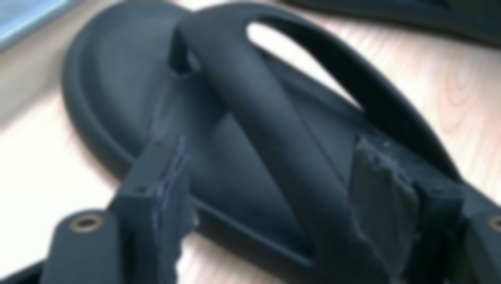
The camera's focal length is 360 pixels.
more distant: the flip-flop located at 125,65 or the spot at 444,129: The spot at 444,129
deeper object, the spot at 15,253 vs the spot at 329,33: The spot at 329,33
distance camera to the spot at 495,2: 30.0 cm
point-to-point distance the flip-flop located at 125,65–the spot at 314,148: 11.4 cm
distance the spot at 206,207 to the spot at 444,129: 18.4 cm
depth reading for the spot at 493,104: 28.1 cm
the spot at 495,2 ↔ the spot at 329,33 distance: 20.4 cm
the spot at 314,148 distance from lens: 14.9 cm
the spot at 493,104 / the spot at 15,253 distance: 32.7 cm
